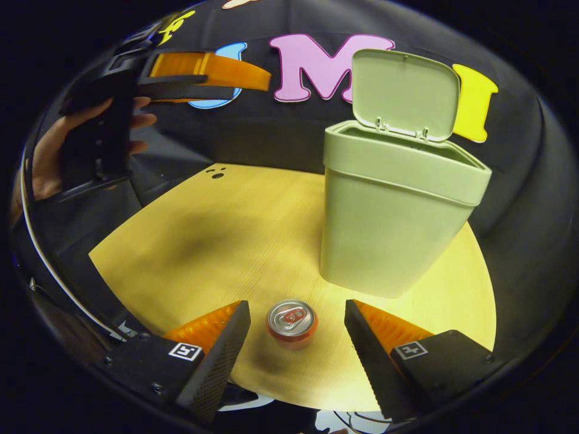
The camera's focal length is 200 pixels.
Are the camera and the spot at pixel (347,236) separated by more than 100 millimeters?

yep

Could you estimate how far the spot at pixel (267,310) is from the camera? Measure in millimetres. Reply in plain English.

Along the camera's viewing axis, the spot at pixel (267,310) is 298 millimeters out.

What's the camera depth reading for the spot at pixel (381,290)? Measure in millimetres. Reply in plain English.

Seen from the camera, the spot at pixel (381,290) lies at a depth of 285 millimeters.

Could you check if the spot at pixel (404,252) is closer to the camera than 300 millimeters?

yep

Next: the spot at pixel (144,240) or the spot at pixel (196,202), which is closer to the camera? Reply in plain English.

In this photo, of the spot at pixel (144,240) and the spot at pixel (196,202), the one closer to the camera is the spot at pixel (144,240).

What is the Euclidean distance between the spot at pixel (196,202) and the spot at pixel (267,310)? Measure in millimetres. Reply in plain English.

In the real scene, the spot at pixel (196,202) and the spot at pixel (267,310) are separated by 482 millimeters, point to point.

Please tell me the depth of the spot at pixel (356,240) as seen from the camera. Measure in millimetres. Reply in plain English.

The camera is separated from the spot at pixel (356,240) by 248 millimeters.

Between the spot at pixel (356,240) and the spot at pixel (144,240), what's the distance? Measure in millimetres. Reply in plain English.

The distance from the spot at pixel (356,240) to the spot at pixel (144,240) is 573 millimeters.

